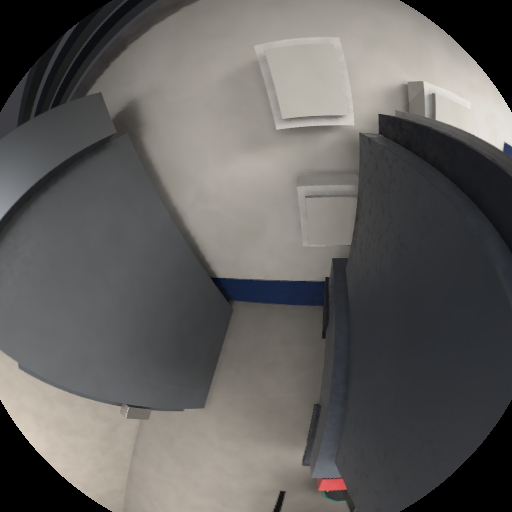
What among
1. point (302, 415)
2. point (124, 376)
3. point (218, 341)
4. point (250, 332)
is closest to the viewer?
point (124, 376)

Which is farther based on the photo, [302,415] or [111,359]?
[302,415]

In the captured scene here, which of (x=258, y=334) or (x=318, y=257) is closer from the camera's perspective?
(x=318, y=257)

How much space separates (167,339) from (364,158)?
1.70 m

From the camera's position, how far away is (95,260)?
67.9cm

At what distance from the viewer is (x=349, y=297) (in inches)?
41.23

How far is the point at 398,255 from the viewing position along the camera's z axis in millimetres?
389

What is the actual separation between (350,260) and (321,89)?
99.7 centimetres

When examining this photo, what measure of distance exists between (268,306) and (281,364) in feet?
2.60

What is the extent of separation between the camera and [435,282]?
0.698 feet

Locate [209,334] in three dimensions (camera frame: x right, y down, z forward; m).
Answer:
(-0.508, 0.857, 1.757)

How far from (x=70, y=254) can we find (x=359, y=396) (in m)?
1.49

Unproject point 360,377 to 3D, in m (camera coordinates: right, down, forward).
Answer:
(0.463, 0.538, 0.557)

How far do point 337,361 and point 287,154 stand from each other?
4.052 feet

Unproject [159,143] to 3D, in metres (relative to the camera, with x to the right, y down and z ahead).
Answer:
(-0.684, -0.797, 0.946)

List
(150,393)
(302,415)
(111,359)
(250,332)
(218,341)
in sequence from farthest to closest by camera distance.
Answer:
(250,332) > (218,341) > (302,415) > (150,393) > (111,359)

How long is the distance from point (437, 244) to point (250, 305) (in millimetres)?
2284

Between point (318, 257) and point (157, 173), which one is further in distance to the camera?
point (318, 257)

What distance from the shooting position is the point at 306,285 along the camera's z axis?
1806mm

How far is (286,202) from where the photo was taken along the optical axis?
1.15m

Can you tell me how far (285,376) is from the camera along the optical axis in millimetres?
1597

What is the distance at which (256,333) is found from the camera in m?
2.04

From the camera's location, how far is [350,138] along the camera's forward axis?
0.73m
